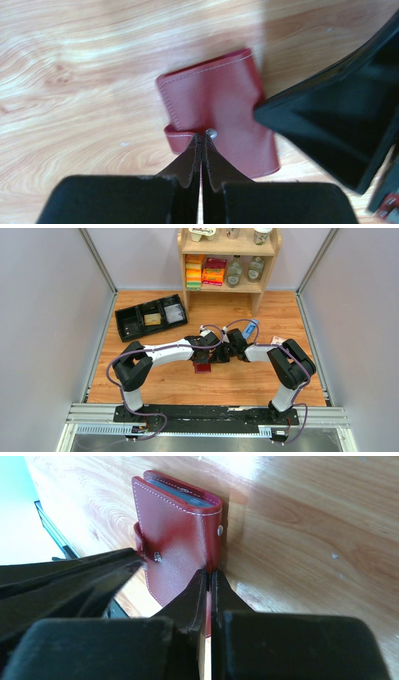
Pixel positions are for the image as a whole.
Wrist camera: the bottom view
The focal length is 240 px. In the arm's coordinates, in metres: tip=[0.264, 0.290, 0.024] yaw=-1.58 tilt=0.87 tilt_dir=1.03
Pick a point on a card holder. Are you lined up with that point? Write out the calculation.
Card holder: at (173, 532)
Spot straight below the gripper: (213, 567)
Offset right in the picture ≈ -0.014 m
Offset up in the picture ≈ 0.027 m
Picture right, in the arm's axes = (cos(yaw), sin(yaw)) = (cos(-1.58), sin(-1.58)) = (-0.009, -1.000)
Picture up, in the arm's axes = (-sin(yaw), cos(yaw)) = (1.000, -0.009)
Move = offset right * picture right + offset up * picture up = -0.014 * (-0.009, -1.000) + 0.027 * (1.000, -0.009) = (0.027, 0.014) m
Target = tip + move = (0.264, 0.290) + (0.027, 0.014) = (0.291, 0.304) m
Distance to move = sqrt(0.027^2 + 0.014^2) = 0.030 m
Lined up (within 0.02 m)? 0.030 >= 0.02, so no
